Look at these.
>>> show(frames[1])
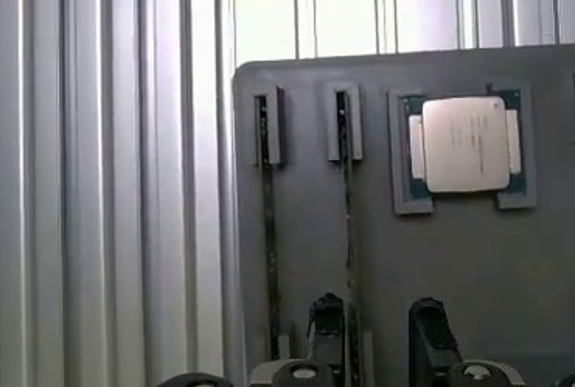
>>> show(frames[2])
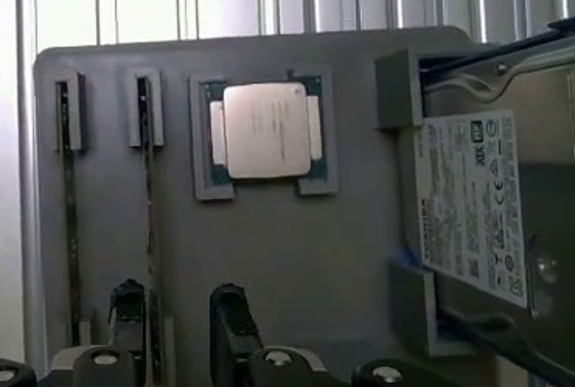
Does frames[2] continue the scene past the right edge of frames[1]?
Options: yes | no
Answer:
yes
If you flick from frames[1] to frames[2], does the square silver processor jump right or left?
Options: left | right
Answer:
left
